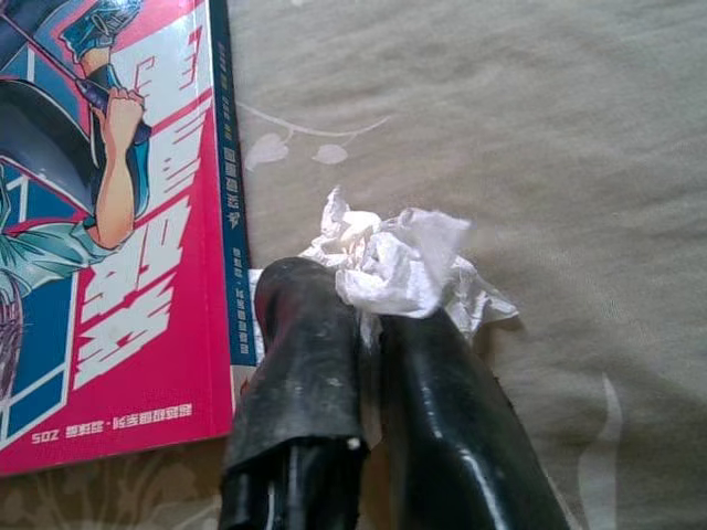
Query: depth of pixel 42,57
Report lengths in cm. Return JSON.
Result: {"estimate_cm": 16.5}
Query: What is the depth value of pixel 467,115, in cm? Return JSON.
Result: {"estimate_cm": 13.3}
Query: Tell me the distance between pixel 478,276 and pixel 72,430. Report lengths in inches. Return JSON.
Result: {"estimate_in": 4.6}
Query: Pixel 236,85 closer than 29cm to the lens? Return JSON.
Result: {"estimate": true}
